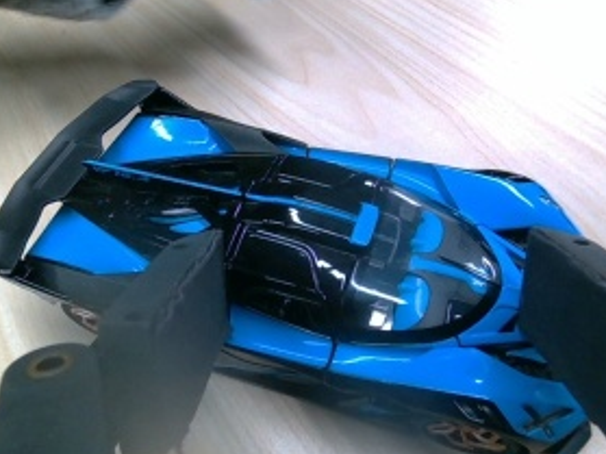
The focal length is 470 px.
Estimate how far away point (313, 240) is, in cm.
10.3
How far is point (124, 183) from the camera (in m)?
0.122
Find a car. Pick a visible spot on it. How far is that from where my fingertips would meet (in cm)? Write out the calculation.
Where the fingertips would meet: pixel (368, 261), depth ≈ 11.2 cm
Car: pixel (374, 242), depth ≈ 10.5 cm
Ahead = object depth - fingertip depth = 10.5 - 11.2 = -0.7 cm
Right of the fingertips ≈ 0.1 cm
Down from the fingertips ≈ -0.5 cm
Distance = √(ahead² + right² + down²) = √((-0.7)² + 0.1² + (-0.5)²) = 0.9 cm
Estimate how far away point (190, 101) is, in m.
0.187
